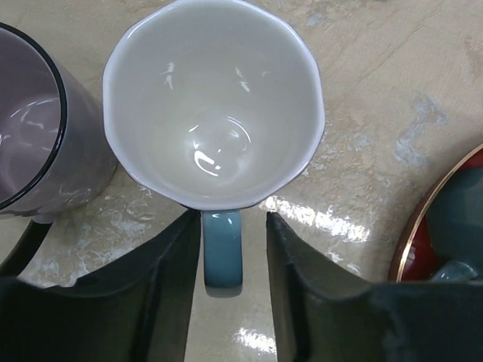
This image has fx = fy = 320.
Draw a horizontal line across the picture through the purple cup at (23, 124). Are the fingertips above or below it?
Below
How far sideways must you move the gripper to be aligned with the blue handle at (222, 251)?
Left 0.1 inches
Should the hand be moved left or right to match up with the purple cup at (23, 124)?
Left
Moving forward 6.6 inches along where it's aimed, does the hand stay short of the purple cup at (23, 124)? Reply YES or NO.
NO
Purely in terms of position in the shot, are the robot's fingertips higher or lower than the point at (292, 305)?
Higher
